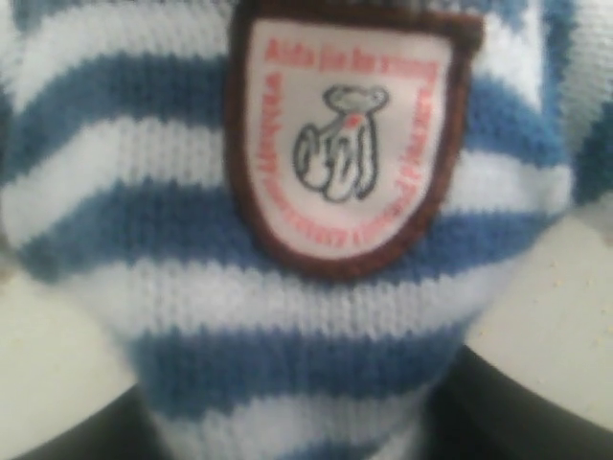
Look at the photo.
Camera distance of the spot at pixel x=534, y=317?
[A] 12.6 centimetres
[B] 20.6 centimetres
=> B
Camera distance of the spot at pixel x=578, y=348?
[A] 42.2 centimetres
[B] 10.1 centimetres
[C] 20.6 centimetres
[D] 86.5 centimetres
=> C
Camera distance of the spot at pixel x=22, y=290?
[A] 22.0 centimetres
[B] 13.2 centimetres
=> A
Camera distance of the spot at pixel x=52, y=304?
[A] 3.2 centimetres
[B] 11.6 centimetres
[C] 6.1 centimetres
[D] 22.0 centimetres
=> D
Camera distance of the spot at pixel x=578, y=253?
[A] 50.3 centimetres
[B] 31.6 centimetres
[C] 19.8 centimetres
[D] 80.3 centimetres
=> C
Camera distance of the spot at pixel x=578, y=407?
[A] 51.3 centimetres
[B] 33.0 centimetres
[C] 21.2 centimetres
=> C
